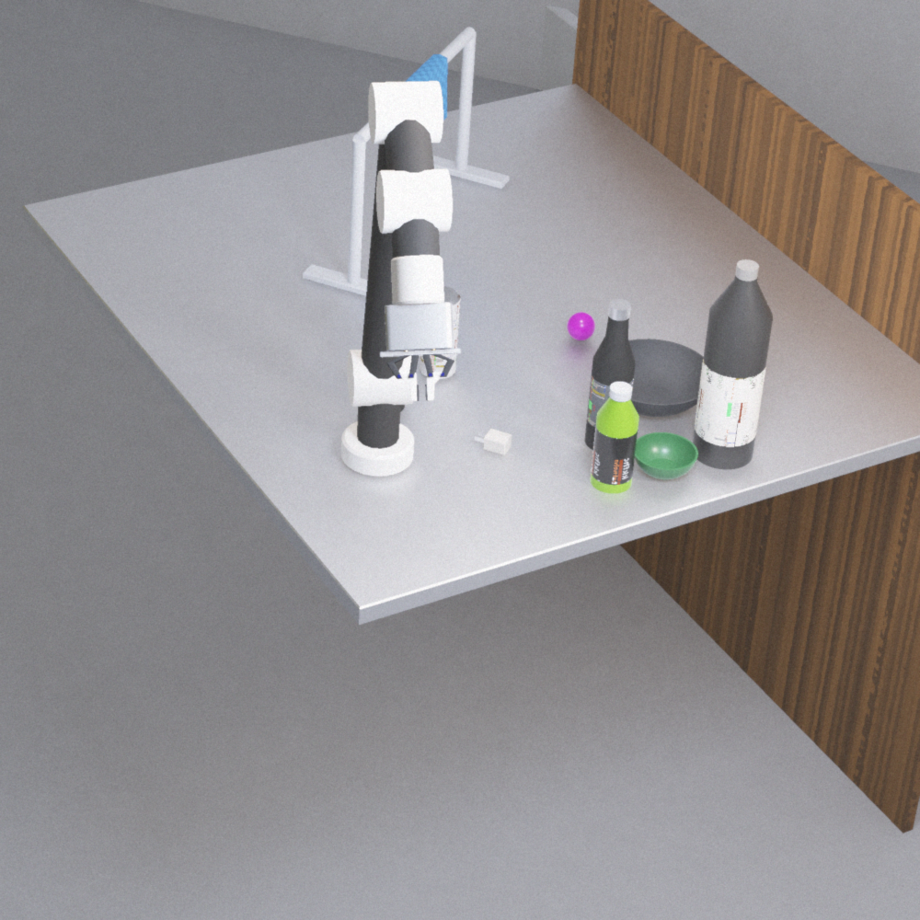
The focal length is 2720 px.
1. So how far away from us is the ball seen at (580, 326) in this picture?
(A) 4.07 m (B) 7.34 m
(A) 4.07 m
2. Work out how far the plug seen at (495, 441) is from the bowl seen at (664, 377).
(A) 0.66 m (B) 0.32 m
(B) 0.32 m
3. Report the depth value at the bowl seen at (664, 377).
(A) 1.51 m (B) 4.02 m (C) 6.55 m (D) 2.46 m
(B) 4.02 m
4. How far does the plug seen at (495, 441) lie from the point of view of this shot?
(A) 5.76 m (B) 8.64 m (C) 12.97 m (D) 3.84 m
(D) 3.84 m
